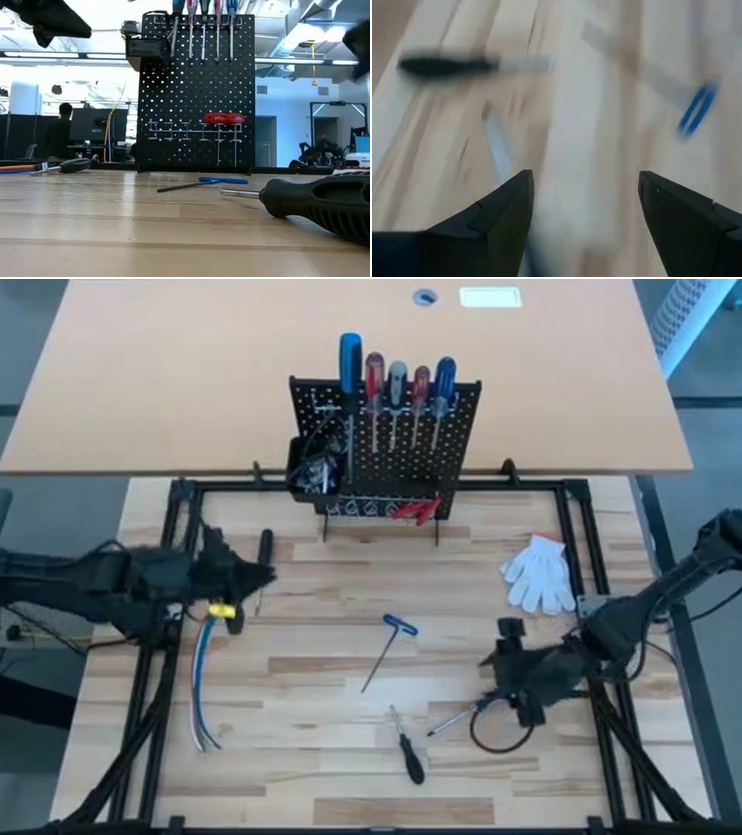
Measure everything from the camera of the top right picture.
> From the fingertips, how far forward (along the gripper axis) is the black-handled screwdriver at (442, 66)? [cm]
Approx. 16.7cm.
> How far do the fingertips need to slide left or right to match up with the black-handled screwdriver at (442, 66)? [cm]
Left: 13.6cm.
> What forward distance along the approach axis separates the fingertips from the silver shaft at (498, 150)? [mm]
Approx. 123mm.
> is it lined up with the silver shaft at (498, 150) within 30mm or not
Nope.
